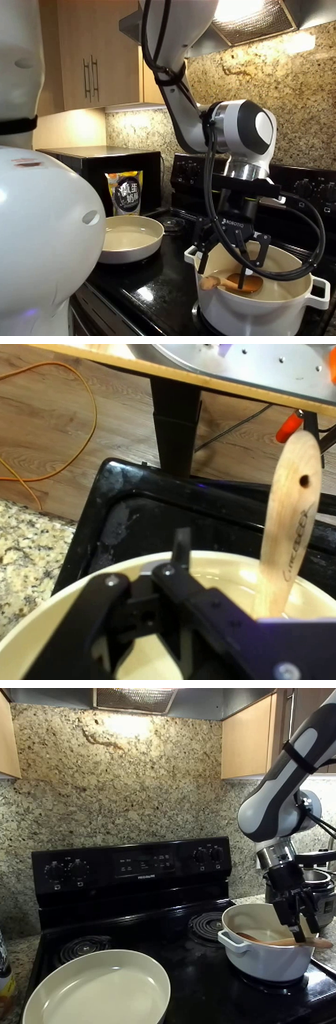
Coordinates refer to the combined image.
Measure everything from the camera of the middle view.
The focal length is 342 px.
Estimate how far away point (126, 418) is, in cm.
127.7
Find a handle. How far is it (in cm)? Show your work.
Location: (292, 522)
Edge pixels: (265, 521), (312, 530)
Size in pixels = √((312 - 265)² + (530 - 521)²) = 48 px
Actual size ≈ 2.3 cm
Depth = focal length × actual size / size in pixels = 342 × 2.3 / 48 = 16.4 cm
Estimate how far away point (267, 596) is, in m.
0.179
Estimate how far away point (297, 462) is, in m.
0.150
